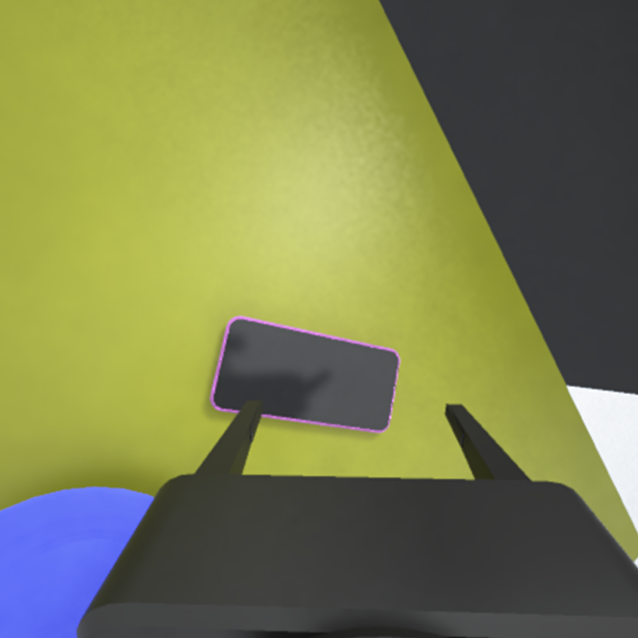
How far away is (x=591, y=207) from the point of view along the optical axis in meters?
0.49

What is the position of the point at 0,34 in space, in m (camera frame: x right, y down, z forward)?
(-0.211, -0.189, 0.229)

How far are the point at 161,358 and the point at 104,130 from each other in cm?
16.6

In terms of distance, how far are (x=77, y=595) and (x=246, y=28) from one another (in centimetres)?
42.4

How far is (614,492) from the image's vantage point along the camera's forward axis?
0.35 meters

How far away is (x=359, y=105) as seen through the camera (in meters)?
0.30

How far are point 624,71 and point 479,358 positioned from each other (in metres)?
0.41

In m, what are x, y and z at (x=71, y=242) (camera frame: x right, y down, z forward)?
(-0.166, -0.052, 0.232)

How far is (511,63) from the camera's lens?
49.3 cm

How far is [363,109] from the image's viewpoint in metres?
0.30

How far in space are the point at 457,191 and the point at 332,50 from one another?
0.17m

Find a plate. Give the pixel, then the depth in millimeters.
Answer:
(27, 599), 210 millimeters

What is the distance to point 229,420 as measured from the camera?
252 mm

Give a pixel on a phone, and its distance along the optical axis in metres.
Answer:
(305, 376), 0.261 metres

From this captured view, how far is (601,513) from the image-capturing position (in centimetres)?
34.3

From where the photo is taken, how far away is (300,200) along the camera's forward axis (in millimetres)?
278
